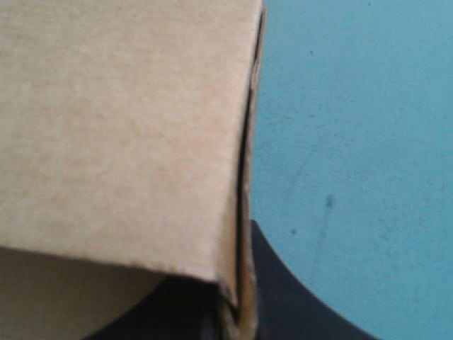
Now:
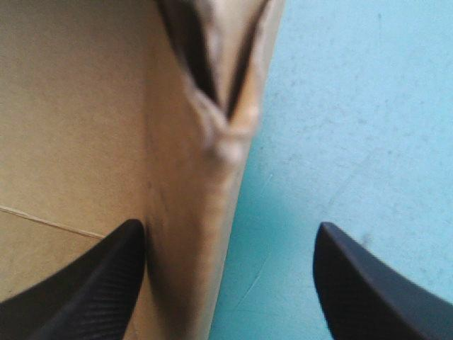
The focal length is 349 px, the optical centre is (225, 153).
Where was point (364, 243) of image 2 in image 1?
[329, 203]
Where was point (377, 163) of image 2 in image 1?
[328, 143]
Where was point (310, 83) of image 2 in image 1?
[269, 93]
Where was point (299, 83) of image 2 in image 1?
[261, 94]
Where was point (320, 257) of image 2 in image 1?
on the gripper
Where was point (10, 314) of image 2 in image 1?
on the gripper
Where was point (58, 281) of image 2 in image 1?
on the gripper
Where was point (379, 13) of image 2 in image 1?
[310, 50]
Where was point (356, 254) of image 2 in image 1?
on the gripper
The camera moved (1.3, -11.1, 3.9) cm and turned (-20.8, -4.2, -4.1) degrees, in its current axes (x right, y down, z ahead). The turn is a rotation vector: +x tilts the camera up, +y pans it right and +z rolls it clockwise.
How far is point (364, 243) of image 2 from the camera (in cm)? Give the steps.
In image 1: (329, 203)
Lens distortion: small
Without the rotation = (329, 203) rotated by (20.8, 4.2, 4.1) degrees = (360, 83)
Disparity in y = 83 - 243 = -160 px
Pixels from centre = 83 - 153 = -70 px
Depth = (focal length × move down - pixels from centre × move ahead) / disparity = (349 × (-11.1) - (-70) × 3.9) / (-160) = (-3873.9 - (-273)) / (-160) = -3600.9 / (-160) = 22.5 cm
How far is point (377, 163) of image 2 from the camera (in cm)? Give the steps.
In image 1: (328, 143)
Lens distortion: small
Without the rotation = (328, 143) rotated by (20.8, 4.2, 4.1) degrees = (371, 16)
Disparity in y = 16 - 163 = -147 px
Pixels from centre = 16 - 153 = -137 px
Depth = (focal length × move down - pixels from centre × move ahead) / disparity = (349 × (-11.1) - (-137) × 3.9) / (-147) = (-3873.9 - (-534.3)) / (-147) = -3339.6 / (-147) = 22.7 cm
